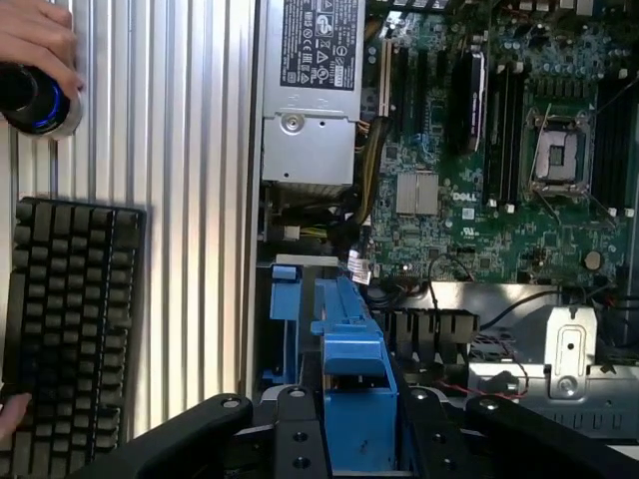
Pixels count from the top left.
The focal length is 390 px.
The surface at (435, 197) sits 0.415m from the camera.
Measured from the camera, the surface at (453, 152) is 0.389m away.
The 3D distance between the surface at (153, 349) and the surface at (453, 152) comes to 0.389m.
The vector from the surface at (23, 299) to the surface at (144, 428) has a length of 0.192m.
